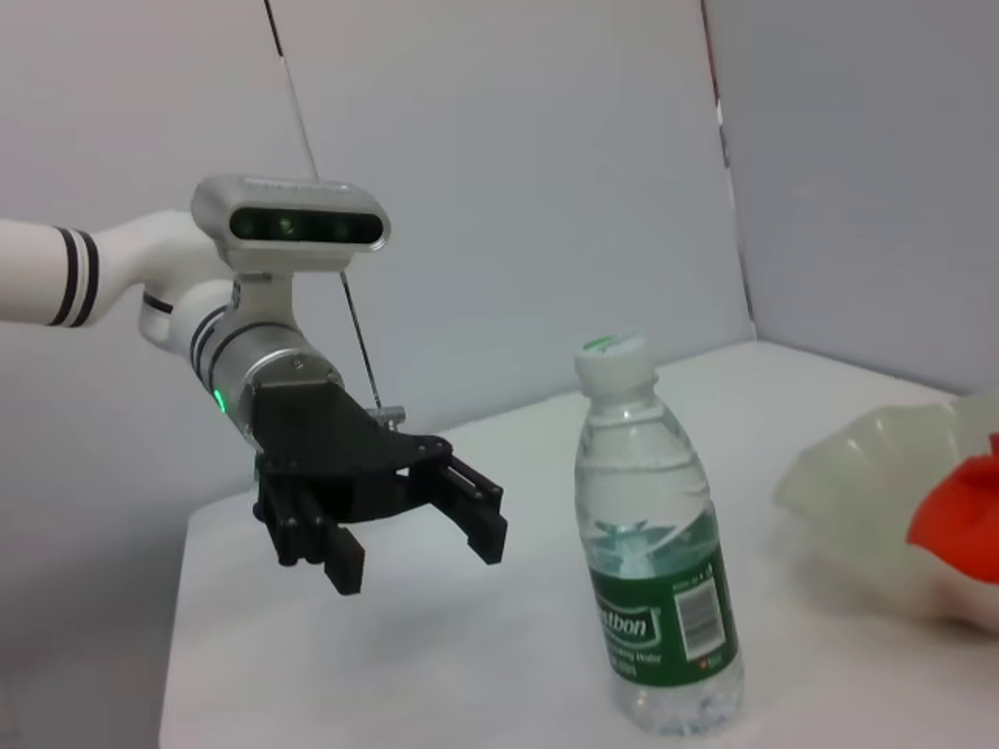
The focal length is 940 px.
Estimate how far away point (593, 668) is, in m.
0.49
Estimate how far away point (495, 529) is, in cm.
44.5
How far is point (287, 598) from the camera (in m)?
0.66
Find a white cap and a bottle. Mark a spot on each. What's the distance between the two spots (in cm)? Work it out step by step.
White cap: at (612, 362), depth ≈ 38.5 cm
Bottle: at (647, 521), depth ≈ 39.3 cm
Difference in the image plane ≈ 6.8 cm
Depth difference = 39.3 − 38.5 = 0.8 cm
Total distance = √(difference in the image plane² + depth difference²) = √(6.8² + 0.8²) = 6.8 cm
